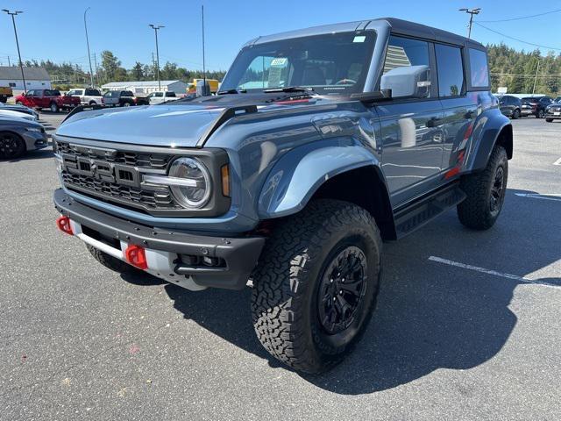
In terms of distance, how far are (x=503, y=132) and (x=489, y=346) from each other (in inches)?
126

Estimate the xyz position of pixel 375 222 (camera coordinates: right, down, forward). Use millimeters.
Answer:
(608, 76, 2625)

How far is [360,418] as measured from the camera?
2.04 meters

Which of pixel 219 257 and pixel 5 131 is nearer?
pixel 219 257

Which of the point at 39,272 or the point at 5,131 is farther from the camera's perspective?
the point at 5,131

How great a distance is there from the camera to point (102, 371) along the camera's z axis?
7.78 ft

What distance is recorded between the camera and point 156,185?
201 centimetres

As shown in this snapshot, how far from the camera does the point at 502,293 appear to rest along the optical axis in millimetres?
3332

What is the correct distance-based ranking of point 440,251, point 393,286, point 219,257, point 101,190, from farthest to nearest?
point 440,251 → point 393,286 → point 101,190 → point 219,257

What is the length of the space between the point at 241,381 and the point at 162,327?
809mm

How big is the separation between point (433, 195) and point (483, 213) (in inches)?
44.1

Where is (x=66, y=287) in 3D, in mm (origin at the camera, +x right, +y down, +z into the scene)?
(-1766, 632, 3383)

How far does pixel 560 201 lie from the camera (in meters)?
6.39

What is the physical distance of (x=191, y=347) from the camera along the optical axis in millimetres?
2617

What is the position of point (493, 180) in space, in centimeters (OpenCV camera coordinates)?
(237, -34, 458)

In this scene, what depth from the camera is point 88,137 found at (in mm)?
2338

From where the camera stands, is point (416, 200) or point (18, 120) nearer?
point (416, 200)

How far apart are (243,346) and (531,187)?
6895 millimetres

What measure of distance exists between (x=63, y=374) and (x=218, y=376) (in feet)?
2.90

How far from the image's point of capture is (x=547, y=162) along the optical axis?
1023 cm

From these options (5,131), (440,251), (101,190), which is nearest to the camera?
(101,190)

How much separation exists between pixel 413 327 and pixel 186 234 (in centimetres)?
175

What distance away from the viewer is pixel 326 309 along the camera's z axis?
233 cm
